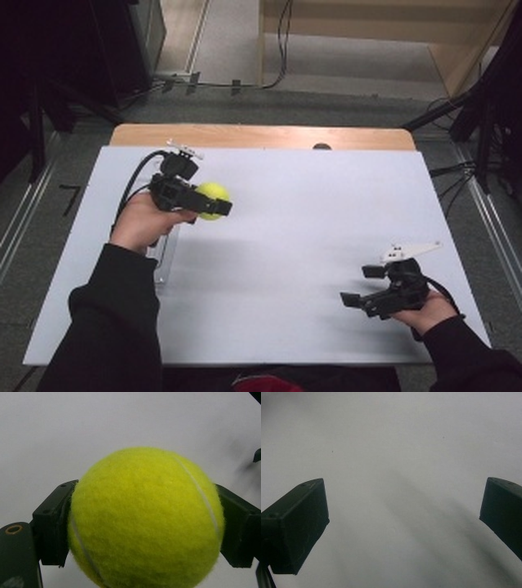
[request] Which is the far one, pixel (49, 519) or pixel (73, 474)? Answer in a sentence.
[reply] Given pixel (49, 519) and pixel (73, 474), the farther one from the lens is pixel (73, 474).
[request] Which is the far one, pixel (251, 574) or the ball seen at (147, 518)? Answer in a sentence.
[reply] Given pixel (251, 574) and the ball seen at (147, 518), the farther one from the lens is pixel (251, 574).
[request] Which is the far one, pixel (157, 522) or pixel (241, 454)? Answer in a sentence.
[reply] Given pixel (157, 522) and pixel (241, 454), the farther one from the lens is pixel (241, 454).
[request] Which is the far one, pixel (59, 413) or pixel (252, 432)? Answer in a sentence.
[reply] Given pixel (59, 413) and pixel (252, 432), the farther one from the lens is pixel (252, 432).
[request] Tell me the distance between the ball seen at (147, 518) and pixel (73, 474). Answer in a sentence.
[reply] The straight-line distance between the ball seen at (147, 518) and pixel (73, 474) is 0.189 m.
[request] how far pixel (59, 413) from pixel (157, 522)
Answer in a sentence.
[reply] The 3D distance between pixel (59, 413) and pixel (157, 522) comes to 0.246 m.
